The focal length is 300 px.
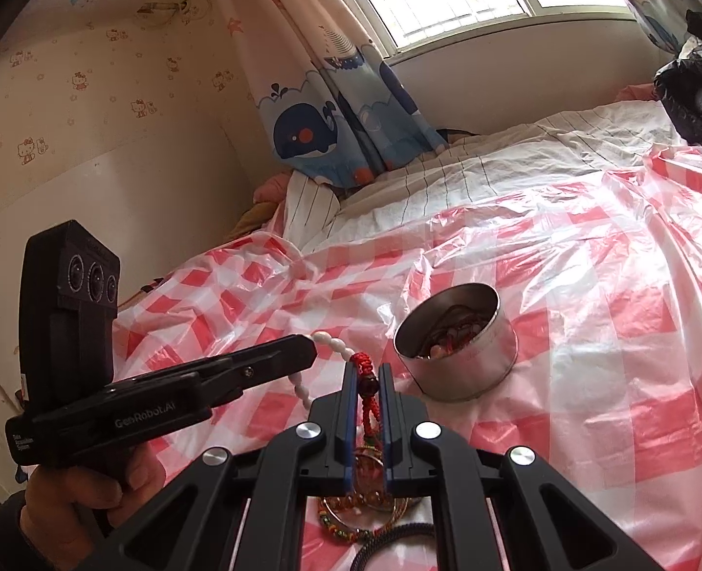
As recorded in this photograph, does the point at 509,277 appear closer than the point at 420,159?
Yes

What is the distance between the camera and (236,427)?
0.924ft

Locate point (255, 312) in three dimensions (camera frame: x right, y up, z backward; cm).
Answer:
(-19.3, -5.3, -58.6)

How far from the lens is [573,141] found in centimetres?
51.9

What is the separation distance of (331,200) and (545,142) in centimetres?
65.4

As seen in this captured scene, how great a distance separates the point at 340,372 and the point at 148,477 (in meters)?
0.210

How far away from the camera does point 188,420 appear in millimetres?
94

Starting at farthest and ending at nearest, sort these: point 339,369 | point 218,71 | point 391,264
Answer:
point 218,71 > point 391,264 > point 339,369

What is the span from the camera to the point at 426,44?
79.2 centimetres

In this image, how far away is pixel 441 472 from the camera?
2.39 inches

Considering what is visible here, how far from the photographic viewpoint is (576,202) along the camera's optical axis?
34.7 centimetres

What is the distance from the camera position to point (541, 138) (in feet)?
2.018

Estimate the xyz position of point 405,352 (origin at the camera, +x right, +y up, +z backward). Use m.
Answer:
(0.048, -0.059, -0.258)

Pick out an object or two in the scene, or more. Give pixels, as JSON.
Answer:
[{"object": "red braided cord", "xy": [363, 362]}]

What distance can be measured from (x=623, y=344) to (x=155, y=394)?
0.898ft

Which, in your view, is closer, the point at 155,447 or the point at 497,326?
the point at 497,326

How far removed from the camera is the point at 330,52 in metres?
0.784

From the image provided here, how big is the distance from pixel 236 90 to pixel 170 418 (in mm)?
1443
